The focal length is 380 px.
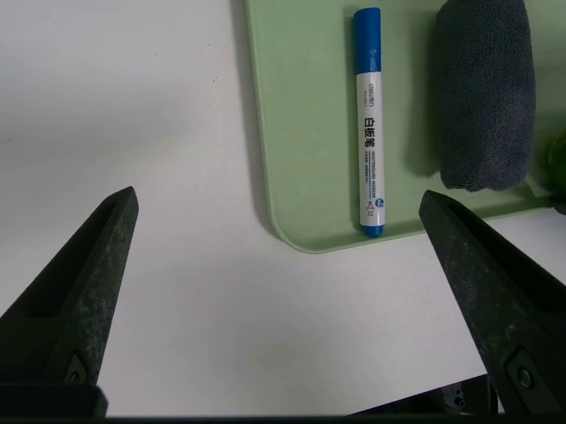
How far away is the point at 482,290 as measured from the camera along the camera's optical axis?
0.097 m

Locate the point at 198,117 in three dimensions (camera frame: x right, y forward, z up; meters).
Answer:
(-0.052, 0.230, 0.058)

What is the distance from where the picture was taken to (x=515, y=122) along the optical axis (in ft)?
0.786

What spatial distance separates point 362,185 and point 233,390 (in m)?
0.169

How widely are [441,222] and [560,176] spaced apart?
0.787 feet

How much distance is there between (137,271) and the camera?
23.1 cm

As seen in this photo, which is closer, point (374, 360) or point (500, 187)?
point (500, 187)

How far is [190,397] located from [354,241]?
0.157m

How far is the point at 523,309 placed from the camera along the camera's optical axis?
0.082m

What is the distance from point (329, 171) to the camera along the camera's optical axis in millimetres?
260

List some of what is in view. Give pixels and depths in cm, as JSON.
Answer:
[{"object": "worktop", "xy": [49, 118], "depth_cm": 20.3}]

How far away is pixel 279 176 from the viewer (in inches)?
9.82

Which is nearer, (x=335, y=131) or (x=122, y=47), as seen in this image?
(x=122, y=47)

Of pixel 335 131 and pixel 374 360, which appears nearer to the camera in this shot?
pixel 335 131

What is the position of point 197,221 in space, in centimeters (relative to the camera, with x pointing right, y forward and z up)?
(-5.5, 23.9, -0.6)

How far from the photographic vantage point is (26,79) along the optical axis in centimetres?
19.7

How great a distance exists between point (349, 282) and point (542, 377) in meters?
0.205

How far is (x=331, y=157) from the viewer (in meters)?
0.259
